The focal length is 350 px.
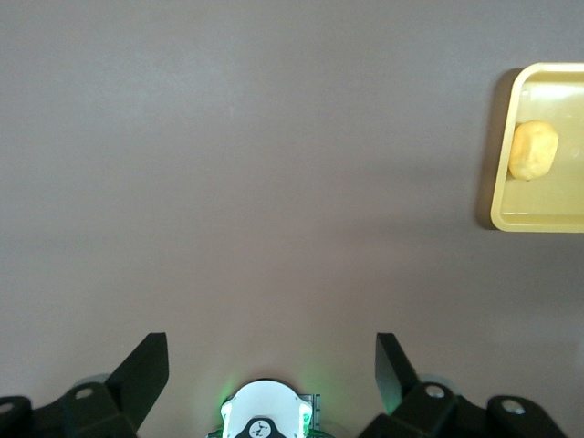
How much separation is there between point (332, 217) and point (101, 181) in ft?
1.324

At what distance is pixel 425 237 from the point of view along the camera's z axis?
0.618 metres

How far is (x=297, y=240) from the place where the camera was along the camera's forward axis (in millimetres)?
626

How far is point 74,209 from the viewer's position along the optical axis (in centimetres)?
62.2

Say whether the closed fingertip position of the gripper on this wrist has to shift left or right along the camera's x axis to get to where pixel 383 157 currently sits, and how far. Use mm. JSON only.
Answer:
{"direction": "right", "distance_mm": 157}

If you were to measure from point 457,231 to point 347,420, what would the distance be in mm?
445

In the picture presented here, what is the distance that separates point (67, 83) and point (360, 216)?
0.527 metres

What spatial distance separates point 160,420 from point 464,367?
2.074ft

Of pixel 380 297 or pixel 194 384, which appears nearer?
pixel 380 297

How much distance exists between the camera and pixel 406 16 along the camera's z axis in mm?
528

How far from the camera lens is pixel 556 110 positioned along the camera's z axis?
1.835ft

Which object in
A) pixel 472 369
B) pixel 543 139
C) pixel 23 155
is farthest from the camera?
pixel 472 369

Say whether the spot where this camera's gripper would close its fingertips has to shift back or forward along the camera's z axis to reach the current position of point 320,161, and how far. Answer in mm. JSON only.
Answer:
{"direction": "forward", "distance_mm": 424}

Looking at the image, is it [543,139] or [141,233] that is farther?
[141,233]

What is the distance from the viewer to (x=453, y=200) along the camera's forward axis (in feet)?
1.967

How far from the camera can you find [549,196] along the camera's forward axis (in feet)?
1.954

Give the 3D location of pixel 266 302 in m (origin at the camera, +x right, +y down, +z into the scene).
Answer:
(-0.052, 0.148, 0.660)

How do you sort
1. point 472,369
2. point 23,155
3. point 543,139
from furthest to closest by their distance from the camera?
1. point 472,369
2. point 23,155
3. point 543,139

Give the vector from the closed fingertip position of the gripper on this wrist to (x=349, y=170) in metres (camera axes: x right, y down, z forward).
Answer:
(0.101, -0.150, 0.427)

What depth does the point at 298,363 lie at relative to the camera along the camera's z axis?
69.4 centimetres

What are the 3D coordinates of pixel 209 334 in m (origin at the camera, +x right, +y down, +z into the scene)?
(-0.165, 0.216, 0.683)

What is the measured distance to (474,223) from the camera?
1.999 feet

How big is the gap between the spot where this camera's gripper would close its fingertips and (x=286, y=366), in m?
0.576

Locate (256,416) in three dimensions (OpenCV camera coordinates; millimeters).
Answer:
(-69, 353, 641)

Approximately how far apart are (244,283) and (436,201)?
369mm

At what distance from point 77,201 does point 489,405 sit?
26.97 inches

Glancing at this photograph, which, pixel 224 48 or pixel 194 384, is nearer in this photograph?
pixel 224 48
